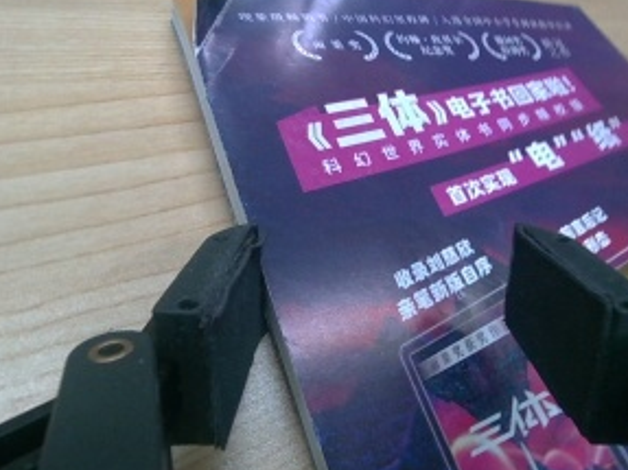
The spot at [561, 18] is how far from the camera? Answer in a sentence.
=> It's 20.5 cm away.
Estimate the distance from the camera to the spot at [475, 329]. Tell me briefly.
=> Around 11.1 cm.
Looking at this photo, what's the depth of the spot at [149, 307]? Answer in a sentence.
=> I'd estimate 10.7 cm.
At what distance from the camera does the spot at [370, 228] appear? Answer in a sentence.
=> The spot at [370, 228] sits about 11.9 cm away.
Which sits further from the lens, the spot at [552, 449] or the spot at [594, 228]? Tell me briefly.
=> The spot at [594, 228], I'd say.
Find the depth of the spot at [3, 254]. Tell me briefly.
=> 10.7 cm, roughly.
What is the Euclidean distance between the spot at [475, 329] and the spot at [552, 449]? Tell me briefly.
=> ~3.0 cm
